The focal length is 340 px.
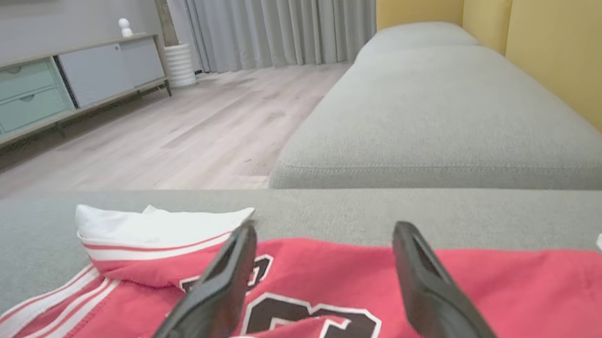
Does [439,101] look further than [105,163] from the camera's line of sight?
No

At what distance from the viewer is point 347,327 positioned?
0.588ft

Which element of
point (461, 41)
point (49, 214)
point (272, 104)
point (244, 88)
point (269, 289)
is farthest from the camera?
point (244, 88)

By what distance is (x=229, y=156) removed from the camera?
158.3 centimetres

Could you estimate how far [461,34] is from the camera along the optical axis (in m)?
1.69

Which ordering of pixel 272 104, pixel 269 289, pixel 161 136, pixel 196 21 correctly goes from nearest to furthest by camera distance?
pixel 269 289 < pixel 161 136 < pixel 272 104 < pixel 196 21

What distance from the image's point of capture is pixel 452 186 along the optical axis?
497 millimetres

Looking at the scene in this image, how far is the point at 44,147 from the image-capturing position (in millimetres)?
2147

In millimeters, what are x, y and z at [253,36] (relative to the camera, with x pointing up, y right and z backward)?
(1333, -471, -3671)

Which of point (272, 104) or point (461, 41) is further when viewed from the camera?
point (272, 104)

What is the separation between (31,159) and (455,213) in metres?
2.31

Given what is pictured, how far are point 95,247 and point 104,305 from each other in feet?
0.20

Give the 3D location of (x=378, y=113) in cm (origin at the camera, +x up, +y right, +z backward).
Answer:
(10.3, 14.6, -65.5)

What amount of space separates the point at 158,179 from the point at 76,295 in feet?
4.10

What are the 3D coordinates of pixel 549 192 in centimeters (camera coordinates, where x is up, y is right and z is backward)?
(-2.4, 26.1, -34.3)

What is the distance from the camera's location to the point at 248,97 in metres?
2.63

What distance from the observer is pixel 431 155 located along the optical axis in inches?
20.51

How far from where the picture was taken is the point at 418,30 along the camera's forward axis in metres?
1.97

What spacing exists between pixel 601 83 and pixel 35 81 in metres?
2.42

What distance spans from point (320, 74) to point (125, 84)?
4.887 ft

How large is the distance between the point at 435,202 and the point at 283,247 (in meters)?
0.20

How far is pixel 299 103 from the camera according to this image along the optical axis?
2253mm

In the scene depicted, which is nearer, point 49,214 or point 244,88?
point 49,214
